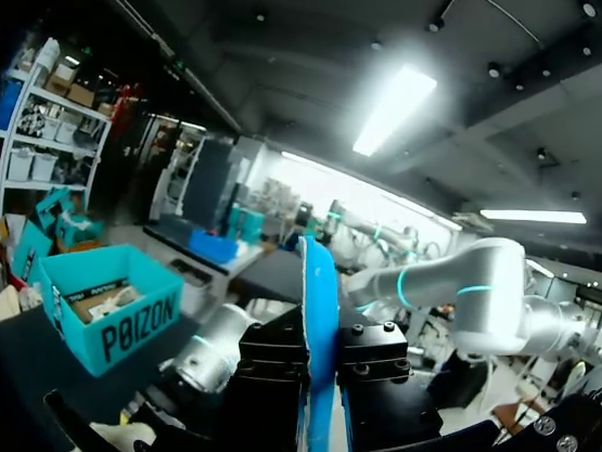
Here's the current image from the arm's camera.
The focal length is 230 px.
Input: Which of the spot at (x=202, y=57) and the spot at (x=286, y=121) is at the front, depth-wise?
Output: the spot at (x=202, y=57)
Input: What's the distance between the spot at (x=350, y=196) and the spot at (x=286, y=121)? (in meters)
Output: approx. 2.24 m
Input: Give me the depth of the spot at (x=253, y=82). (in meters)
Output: approx. 3.65 m
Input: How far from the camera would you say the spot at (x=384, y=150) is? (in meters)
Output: approx. 4.19 m
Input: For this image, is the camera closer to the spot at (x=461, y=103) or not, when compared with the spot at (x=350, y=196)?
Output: yes
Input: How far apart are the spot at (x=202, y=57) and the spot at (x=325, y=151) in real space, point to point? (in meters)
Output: approx. 3.23 m
